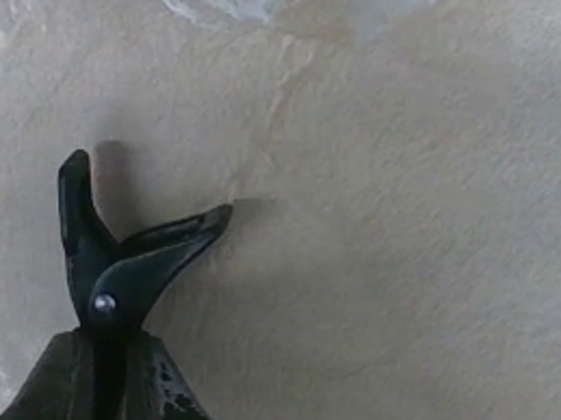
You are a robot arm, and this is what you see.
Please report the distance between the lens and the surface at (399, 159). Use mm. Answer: 146 millimeters.
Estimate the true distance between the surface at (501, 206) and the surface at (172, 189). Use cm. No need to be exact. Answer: It's about 5 centimeters.
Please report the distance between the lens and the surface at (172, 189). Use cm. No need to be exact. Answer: Depth: 15 centimeters.
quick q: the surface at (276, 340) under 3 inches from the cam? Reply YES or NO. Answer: NO
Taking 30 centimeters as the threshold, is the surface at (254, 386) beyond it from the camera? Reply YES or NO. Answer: NO
